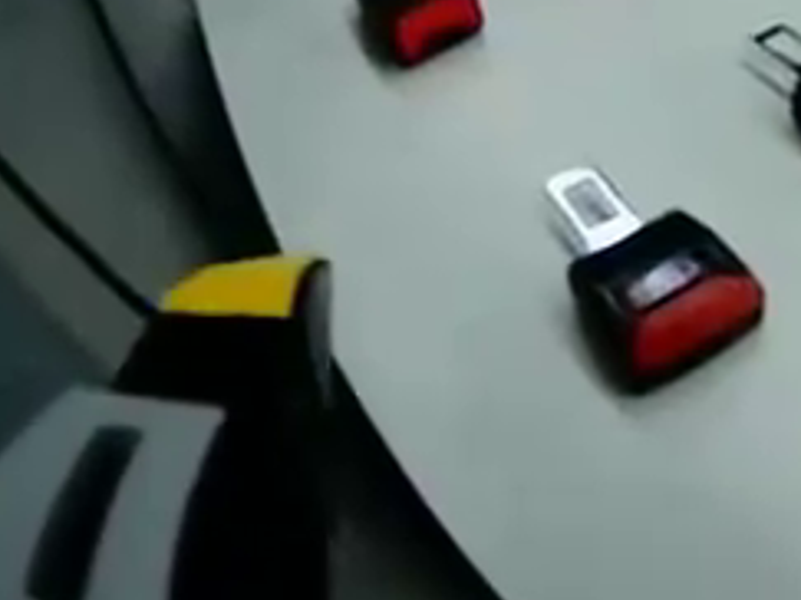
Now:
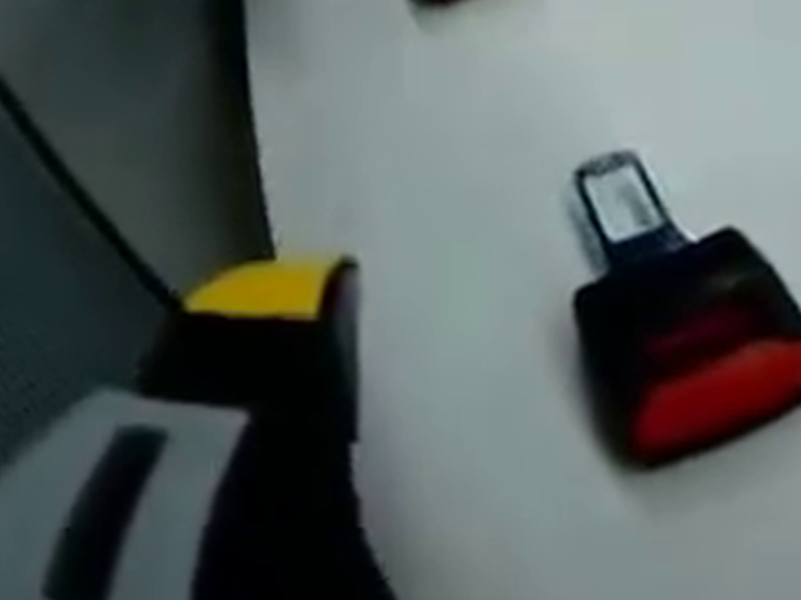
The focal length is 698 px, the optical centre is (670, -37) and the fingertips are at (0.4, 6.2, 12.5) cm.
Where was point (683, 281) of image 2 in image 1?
[649, 250]
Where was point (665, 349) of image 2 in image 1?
[644, 293]
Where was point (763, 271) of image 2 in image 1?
[707, 236]
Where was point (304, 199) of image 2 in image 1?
[297, 228]
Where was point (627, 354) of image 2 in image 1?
[616, 308]
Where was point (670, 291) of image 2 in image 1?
[641, 258]
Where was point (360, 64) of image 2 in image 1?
[339, 118]
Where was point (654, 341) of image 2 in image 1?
[636, 287]
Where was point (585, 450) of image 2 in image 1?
[586, 385]
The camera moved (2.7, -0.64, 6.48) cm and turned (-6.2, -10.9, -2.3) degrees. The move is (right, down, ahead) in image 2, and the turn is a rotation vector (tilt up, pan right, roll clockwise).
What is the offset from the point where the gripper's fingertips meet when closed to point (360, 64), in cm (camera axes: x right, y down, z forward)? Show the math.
Match in image 1: (339, 118)
Lens distortion: too large to triangulate
Depth: about 25.8 cm
Right of the camera: about -12.4 cm
Down from the camera: about 4.0 cm
Offset = (right, down, depth) - fingertips = (-12.4, 4.0, 25.8) - (0.4, 6.2, 12.5) = (-12.8, -2.2, 13.3) cm
Is that point where the fingertips would close? no
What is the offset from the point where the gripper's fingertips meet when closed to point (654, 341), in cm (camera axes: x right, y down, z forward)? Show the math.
Match in image 1: (636, 287)
Lens distortion: significant, but it mostly cancels in the depth
With the camera's turn undone = (636, 287) rotated by (6.2, 10.9, 2.3) degrees = (757, 202)
Disparity in y = 202 - 341 = -139 px
Pixels from centre = 202 - (-37) = 239 px
Depth = (focal length * move down - pixels from centre * move ahead) / disparity = (698 * (-0.64) - 239 * 6.48) / (-139) = (-446.72 - 1548.72) / (-139) = -1995.44 / (-139) = 14.4 cm
Right of the camera: about -0.4 cm
Down from the camera: about 8.7 cm
Offset = (right, down, depth) - fingertips = (-0.4, 8.7, 14.4) - (0.4, 6.2, 12.5) = (-0.8, 2.5, 1.9) cm
Is that point where the fingertips would close? no
